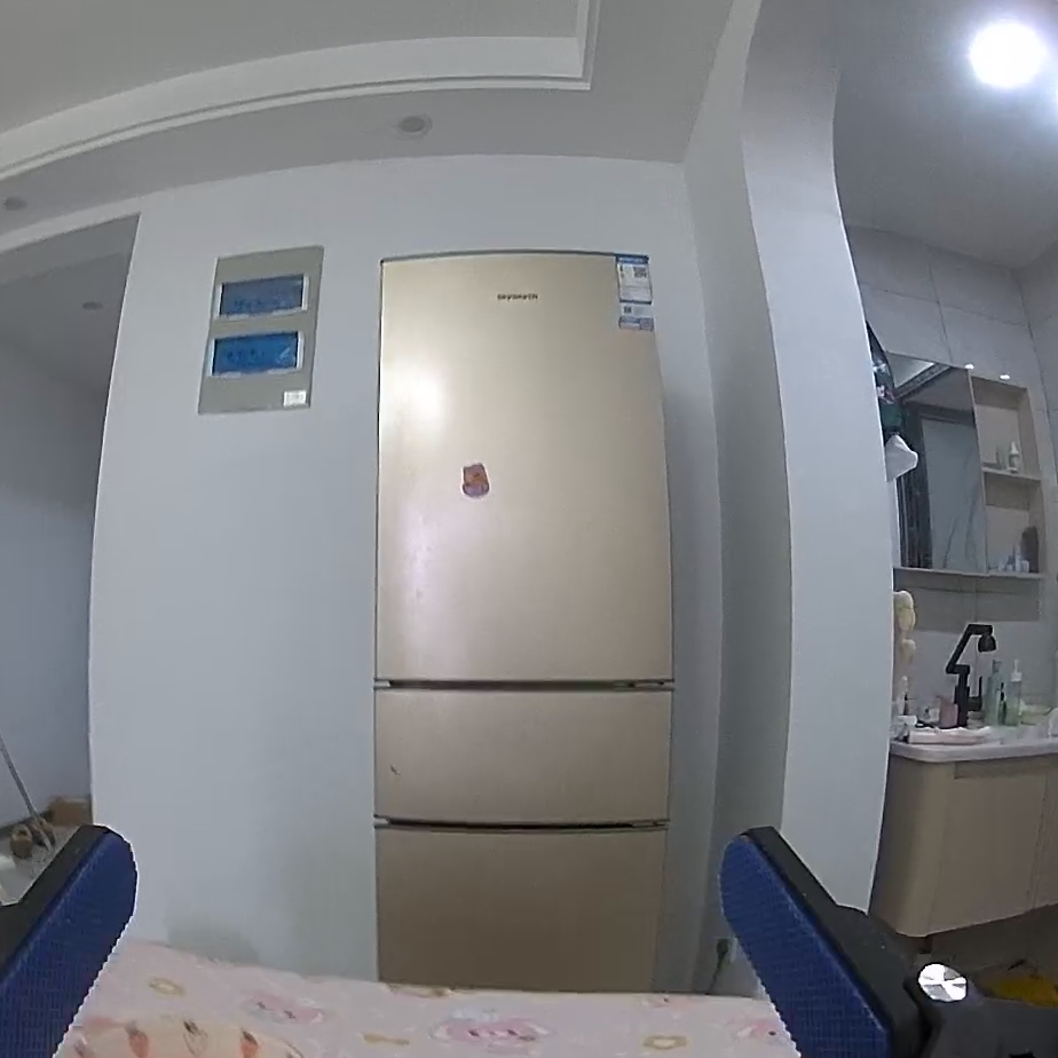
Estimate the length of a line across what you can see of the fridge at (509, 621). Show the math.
True span ≈ 50.2 cm
Opposite edges: (376, 621), (670, 621)
Apparent span = 670 − 376 = 294 px
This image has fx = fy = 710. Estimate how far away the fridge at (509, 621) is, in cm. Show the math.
Distance = focal length × true span ÷ apparent span = 710 × 50.2 ÷ 294 = 121.2 cm
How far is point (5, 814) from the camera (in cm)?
281.8
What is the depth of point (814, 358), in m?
1.188
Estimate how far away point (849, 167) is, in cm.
137.0
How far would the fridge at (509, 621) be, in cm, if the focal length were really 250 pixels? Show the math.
Distance = focal length × true span ÷ apparent span = 250 × 50.2 ÷ 294 = 42.7 cm
